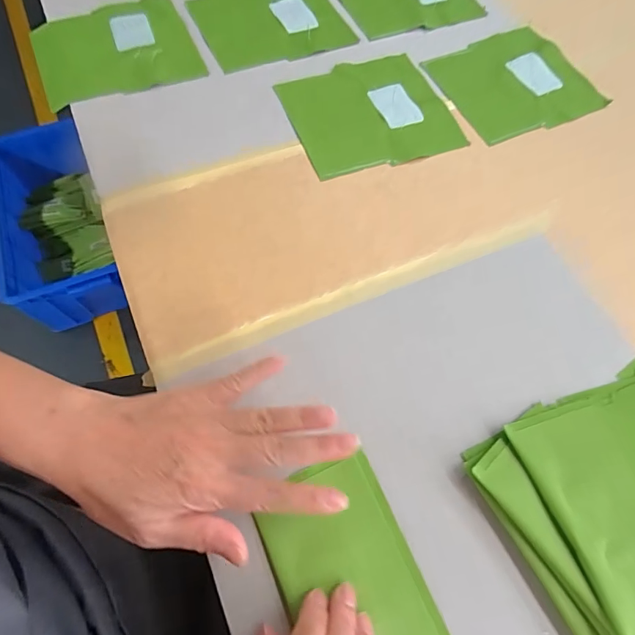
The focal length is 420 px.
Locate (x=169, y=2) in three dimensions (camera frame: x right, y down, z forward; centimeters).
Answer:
(-17.0, -36.1, 48.0)

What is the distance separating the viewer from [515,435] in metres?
0.308

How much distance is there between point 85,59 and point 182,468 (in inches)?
18.07

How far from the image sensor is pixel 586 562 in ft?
0.881

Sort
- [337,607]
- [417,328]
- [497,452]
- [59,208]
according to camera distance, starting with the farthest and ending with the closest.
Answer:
[59,208]
[417,328]
[497,452]
[337,607]

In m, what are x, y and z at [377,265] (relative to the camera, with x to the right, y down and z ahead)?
(0.053, -0.046, 0.371)

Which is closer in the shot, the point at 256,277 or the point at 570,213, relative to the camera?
the point at 256,277

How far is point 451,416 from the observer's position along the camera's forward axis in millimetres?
318

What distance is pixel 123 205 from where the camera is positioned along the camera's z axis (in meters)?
0.378

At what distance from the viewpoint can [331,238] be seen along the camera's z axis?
1.243 feet

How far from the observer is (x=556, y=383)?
0.332 metres

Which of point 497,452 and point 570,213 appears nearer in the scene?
point 497,452

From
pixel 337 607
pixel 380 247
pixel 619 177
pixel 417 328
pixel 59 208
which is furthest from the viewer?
pixel 59 208

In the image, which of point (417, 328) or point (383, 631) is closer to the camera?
point (383, 631)

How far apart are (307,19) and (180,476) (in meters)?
0.512

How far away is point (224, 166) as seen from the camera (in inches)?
15.81

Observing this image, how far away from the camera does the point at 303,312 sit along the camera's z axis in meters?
0.345

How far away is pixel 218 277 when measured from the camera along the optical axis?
0.358 meters

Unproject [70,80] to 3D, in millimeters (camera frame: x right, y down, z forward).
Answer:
(-270, -260, 458)

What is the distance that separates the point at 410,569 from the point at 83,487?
209 mm

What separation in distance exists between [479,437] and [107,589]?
0.292 metres

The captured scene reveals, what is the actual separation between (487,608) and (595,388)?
0.182m

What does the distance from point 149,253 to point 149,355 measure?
9.3cm
